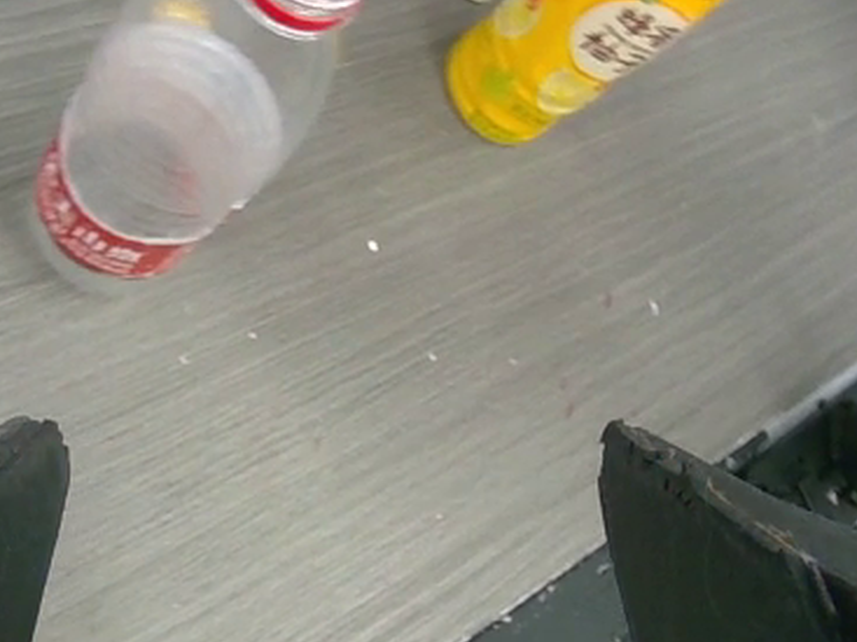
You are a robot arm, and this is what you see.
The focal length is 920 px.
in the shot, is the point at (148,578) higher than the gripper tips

No.

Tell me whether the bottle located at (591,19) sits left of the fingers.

No

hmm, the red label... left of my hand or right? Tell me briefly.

The red label? left.

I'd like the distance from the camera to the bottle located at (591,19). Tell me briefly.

Roughly 40.6 centimetres from the viewpoint.

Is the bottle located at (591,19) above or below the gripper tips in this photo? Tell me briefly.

The bottle located at (591,19) appears above the gripper tips in the photo.

